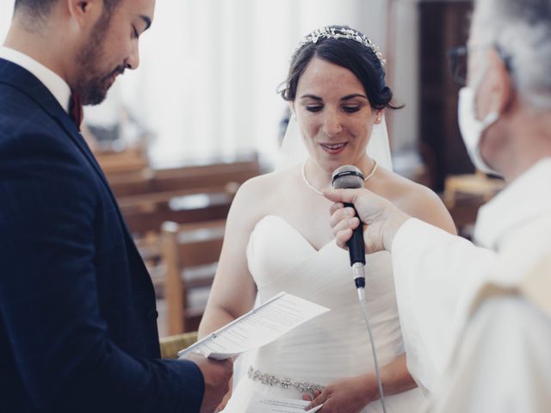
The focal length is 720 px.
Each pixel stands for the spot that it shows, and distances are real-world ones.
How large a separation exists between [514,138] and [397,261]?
1.76ft

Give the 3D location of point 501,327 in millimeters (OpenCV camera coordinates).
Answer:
(346, 185, 1111)

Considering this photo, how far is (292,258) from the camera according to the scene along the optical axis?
228 centimetres

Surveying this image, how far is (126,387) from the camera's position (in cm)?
146

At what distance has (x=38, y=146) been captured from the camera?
137 cm

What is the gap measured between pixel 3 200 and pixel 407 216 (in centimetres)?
100

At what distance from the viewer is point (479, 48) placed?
1.32m

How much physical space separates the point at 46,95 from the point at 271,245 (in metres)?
0.98

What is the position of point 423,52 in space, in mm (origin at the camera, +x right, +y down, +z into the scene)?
(2005, -2098, 9844)

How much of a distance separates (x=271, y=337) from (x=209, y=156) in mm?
7400

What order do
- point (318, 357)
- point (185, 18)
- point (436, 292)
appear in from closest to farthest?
point (436, 292) → point (318, 357) → point (185, 18)

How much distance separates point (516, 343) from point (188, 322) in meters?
2.79

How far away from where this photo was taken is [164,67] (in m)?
8.68

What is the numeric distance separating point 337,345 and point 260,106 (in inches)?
283

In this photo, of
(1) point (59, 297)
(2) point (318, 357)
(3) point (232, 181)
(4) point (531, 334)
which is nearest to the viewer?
(4) point (531, 334)

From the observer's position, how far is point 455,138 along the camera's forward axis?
9.72 metres

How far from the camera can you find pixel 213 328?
2268 millimetres

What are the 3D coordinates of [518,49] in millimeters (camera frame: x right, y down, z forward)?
(418, -270, 1246)

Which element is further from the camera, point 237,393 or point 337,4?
point 337,4

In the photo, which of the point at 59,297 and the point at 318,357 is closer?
the point at 59,297

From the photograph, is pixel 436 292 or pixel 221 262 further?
pixel 221 262

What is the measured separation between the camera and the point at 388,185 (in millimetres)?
2297

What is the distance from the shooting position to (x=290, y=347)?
2.28m
